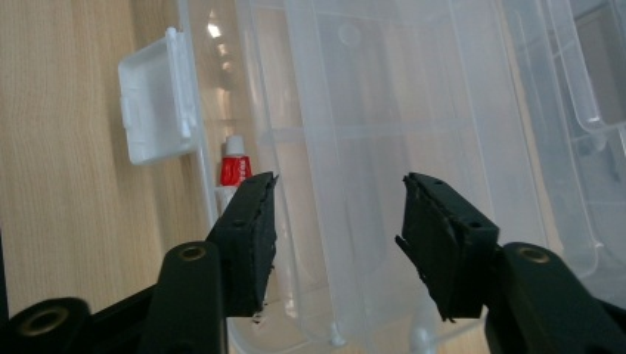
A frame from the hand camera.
Query: Pixel <194, 269> closer than the white latch at <154, 103>?
Result: yes
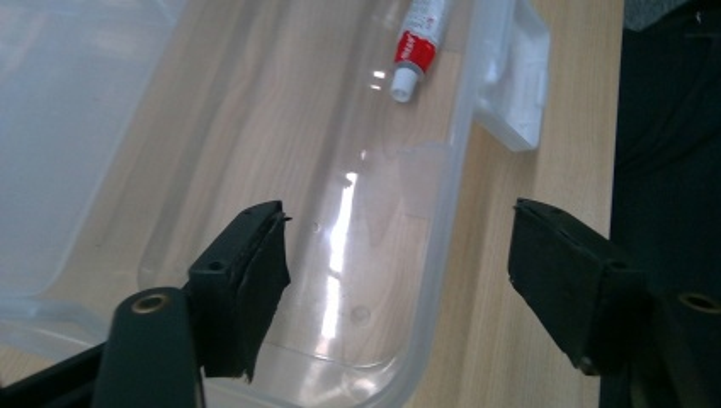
Query: Pixel <283, 58> closer than pixel <141, 288>?
Result: no
